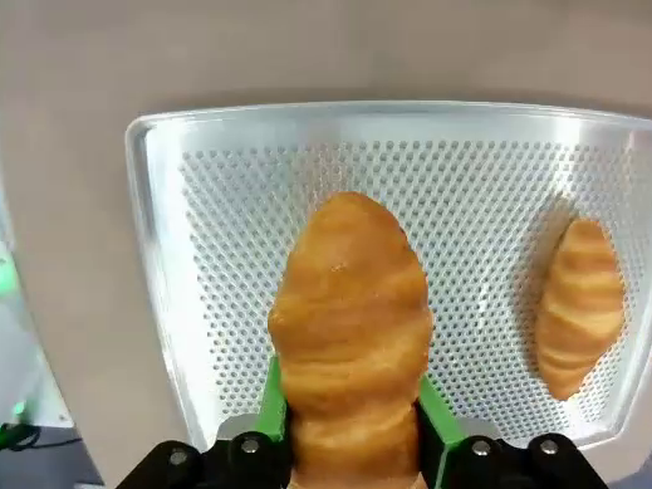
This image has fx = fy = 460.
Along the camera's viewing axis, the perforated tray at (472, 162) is 0.275 metres out.
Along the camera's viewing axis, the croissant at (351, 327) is 0.110 metres out.
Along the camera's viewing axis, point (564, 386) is 0.304 metres out.
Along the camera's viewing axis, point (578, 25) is 0.244 metres out.
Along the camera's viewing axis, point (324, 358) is 0.112 metres out.
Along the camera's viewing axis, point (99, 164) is 0.263 metres out.
